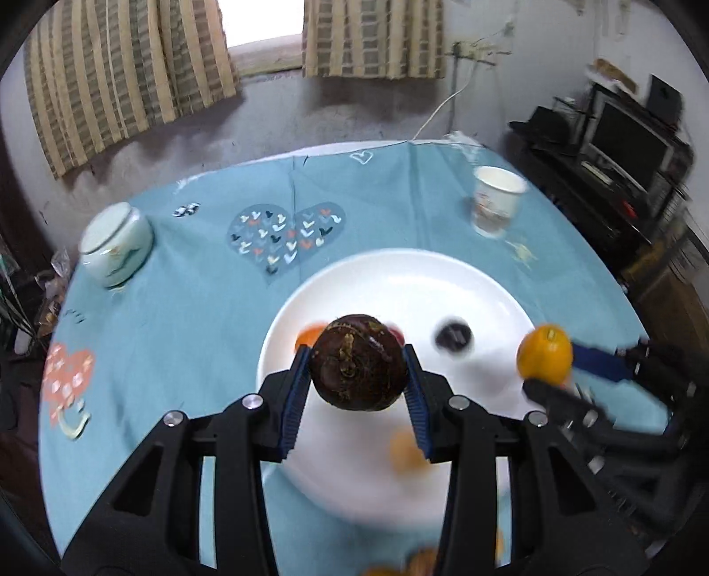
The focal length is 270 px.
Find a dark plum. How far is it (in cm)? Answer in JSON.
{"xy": [453, 336], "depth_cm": 22.6}
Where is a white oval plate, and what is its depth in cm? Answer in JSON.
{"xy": [399, 275], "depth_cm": 28.1}
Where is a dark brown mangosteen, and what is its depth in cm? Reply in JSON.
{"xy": [358, 362], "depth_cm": 10.1}
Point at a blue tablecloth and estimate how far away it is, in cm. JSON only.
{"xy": [213, 284], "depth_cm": 29.6}
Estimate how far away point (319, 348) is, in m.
0.109
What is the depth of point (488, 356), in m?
0.233
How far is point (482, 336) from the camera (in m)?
0.247
